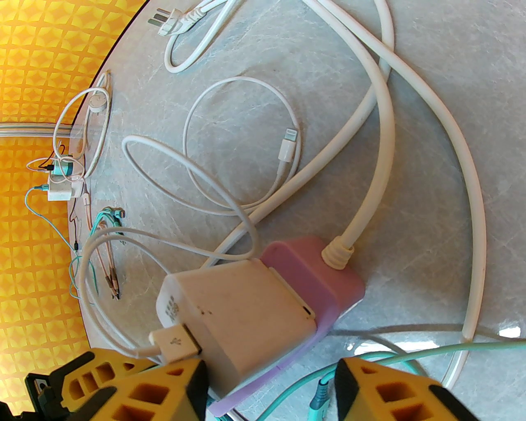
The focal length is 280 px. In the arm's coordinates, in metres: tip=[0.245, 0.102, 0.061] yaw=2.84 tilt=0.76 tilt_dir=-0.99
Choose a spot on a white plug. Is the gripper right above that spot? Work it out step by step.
White plug: pixel (239, 300)
Going straight down, the gripper lands at: (272, 363)
Error right in the picture ~ -0.020 m
Error up in the picture ~ 0.019 m
Picture right, in the arm's axes = (cos(yaw), sin(yaw)) = (cos(2.84), sin(2.84)) = (-0.955, 0.297)
Picture up, in the arm's axes = (-sin(yaw), cos(yaw)) = (-0.297, -0.955)
Move = error right * picture right + error up * picture up = -0.020 * (-0.955, 0.297) + 0.019 * (-0.297, -0.955) = (0.013, -0.024) m
Target = tip + move = (0.245, 0.102) + (0.013, -0.024) = (0.258, 0.078) m
Distance to move = sqrt(0.013**2 + (-0.024)**2) = 0.027 m
Lined up (within 0.02 m)? 0.027 >= 0.02, so no
